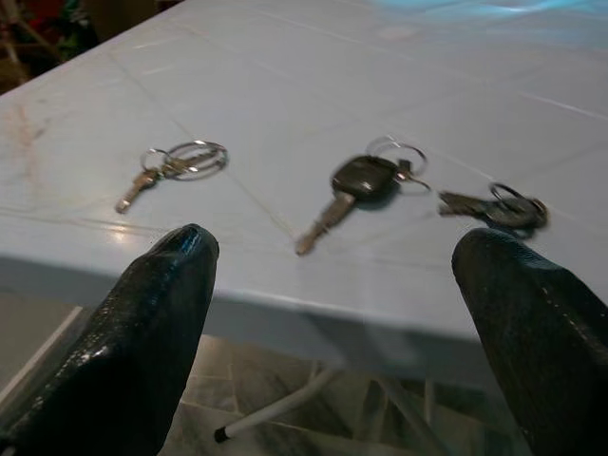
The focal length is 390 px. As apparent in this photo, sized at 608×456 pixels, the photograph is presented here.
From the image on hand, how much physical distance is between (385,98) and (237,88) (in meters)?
0.14

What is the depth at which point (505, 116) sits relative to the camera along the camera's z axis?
274 mm

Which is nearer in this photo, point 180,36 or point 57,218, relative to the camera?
point 57,218

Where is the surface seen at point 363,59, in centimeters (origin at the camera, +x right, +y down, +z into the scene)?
(6.1, -17.0, 39.0)

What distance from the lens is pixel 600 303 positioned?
6.6cm

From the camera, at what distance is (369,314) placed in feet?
0.52

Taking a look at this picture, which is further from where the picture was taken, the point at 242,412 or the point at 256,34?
the point at 242,412

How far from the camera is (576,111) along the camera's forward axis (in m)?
0.27

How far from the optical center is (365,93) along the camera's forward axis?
12.77 inches

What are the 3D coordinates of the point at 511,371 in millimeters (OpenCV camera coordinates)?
(41, 29, 76)

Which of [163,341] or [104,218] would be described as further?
[104,218]

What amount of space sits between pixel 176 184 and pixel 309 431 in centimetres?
75.9

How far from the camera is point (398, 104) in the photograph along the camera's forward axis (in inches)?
11.93

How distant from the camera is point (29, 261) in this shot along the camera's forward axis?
0.20 meters

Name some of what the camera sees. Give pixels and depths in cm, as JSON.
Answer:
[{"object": "black-headed key", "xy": [356, 185], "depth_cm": 21.2}]

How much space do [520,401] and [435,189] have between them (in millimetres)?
156

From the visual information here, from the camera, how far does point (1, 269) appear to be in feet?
0.70
